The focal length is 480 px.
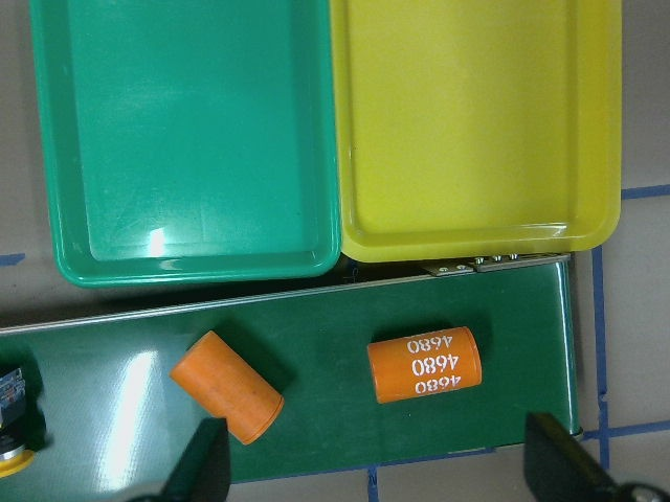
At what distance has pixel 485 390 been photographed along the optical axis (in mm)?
413

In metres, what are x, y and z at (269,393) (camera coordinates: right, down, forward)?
(-0.058, 0.118, 0.391)

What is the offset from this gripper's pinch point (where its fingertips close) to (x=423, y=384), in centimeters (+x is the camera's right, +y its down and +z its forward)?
(5.5, 4.9, 22.6)

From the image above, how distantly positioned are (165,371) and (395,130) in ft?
0.960

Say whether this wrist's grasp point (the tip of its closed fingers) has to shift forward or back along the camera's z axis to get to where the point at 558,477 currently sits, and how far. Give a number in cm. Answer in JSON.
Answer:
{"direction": "back", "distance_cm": 3.7}

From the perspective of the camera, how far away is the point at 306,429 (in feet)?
1.345

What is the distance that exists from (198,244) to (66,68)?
0.193m

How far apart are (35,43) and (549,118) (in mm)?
464

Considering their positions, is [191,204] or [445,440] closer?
[445,440]

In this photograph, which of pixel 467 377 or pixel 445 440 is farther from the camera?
pixel 445 440

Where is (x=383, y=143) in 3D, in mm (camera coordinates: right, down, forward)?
(39, -97, 450)

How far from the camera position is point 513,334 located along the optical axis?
0.410 m

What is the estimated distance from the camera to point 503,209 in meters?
0.463

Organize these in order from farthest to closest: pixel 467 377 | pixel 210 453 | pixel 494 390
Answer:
pixel 494 390, pixel 467 377, pixel 210 453

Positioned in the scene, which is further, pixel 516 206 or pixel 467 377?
pixel 516 206

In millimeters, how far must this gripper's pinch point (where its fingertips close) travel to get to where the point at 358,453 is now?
279

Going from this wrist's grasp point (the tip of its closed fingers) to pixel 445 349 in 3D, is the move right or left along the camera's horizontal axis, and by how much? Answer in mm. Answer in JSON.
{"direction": "right", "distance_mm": 72}

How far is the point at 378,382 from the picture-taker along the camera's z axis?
1.261 ft

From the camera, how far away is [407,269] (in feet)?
1.509

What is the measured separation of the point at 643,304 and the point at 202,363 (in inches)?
16.62

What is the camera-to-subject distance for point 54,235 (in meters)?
0.423

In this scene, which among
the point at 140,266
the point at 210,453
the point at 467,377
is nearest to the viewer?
the point at 210,453

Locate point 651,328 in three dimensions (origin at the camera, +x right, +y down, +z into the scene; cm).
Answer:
(31.0, 8.1, 48.1)

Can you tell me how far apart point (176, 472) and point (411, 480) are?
0.421m

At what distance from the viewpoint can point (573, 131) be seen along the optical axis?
45.6 cm

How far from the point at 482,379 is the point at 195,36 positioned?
1.266ft

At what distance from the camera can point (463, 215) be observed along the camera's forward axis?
461 millimetres
